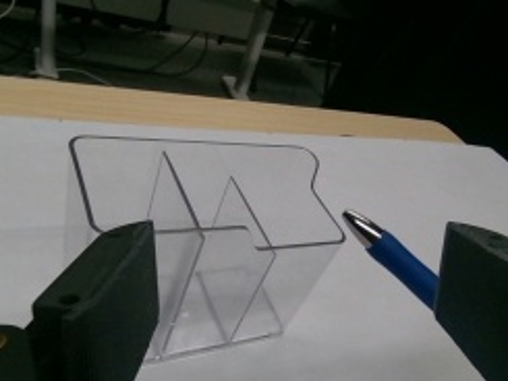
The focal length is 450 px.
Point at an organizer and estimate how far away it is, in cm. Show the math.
Pixel: (235, 305)
Endpoints: (199, 351), (208, 142)
Size in the image = sqrt((208 - 199)^2 + (351 - 142)^2) = 209 px
True size: about 11.6 cm
Depth = focal length * true size / size in the image = 450 * 11.6 / 209 = 25.0 cm
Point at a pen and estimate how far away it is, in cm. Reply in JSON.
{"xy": [386, 251], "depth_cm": 17.4}
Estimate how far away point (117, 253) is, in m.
0.091
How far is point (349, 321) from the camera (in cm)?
31.7
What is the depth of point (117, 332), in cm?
8.4
